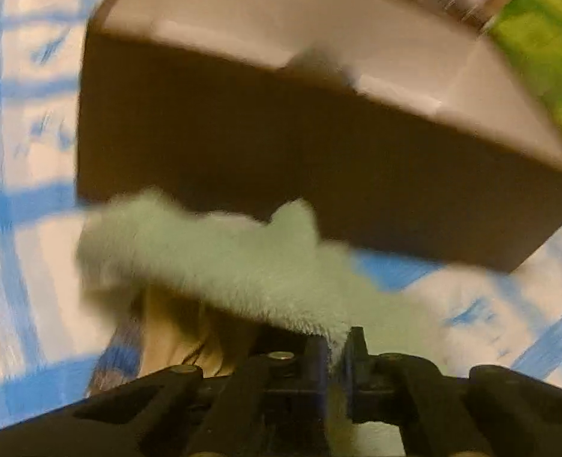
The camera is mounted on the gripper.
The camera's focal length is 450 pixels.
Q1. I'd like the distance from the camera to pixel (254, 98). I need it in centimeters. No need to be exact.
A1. Its depth is about 20 centimeters.

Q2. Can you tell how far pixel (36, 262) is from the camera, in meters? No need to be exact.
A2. 0.22 meters from the camera.

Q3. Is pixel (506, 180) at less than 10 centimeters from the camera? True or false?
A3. false

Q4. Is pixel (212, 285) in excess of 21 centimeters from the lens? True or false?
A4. false

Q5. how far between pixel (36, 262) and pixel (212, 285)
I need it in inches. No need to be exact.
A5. Just about 5 inches.

